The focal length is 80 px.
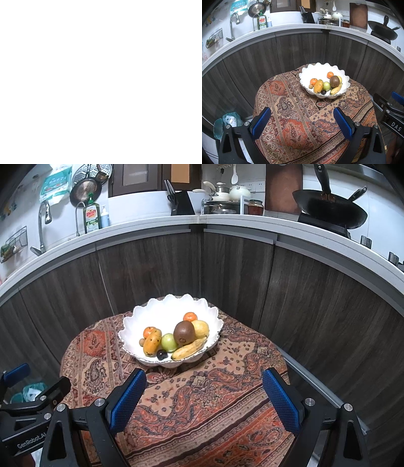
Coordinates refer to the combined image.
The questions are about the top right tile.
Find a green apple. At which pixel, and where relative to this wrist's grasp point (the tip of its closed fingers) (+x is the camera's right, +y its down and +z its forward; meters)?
(326, 86), offset (0.123, -0.032, 0.250)

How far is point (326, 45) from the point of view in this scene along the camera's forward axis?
0.626m

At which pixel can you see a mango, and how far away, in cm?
(318, 86), 36.7 cm

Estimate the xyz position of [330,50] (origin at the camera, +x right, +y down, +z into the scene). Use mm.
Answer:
(254, -323, 619)

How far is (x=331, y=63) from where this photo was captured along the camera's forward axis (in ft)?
2.212

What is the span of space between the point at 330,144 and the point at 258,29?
1112 millimetres

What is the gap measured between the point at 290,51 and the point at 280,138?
537mm

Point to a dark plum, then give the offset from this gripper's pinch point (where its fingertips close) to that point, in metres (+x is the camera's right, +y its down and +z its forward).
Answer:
(323, 92), offset (0.105, -0.001, 0.242)

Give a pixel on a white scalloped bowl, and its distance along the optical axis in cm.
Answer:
(315, 70), 50.1 cm

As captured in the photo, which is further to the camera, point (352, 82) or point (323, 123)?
point (352, 82)

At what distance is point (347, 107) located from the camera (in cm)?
32.4

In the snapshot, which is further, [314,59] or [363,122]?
[314,59]

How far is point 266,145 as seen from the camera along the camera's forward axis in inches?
7.62

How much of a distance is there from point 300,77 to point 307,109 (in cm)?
16.9

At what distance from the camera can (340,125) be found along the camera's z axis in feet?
0.269

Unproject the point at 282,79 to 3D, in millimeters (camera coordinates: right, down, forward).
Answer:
(-132, -43, 500)

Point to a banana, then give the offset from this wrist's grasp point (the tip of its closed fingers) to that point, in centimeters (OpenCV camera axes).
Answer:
[336,89], offset (17.0, -1.6, 23.2)

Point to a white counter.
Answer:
(290,28)

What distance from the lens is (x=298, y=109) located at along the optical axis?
0.336 metres

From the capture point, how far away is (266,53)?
450 mm

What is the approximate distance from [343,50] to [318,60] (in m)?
0.277

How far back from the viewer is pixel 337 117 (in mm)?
94
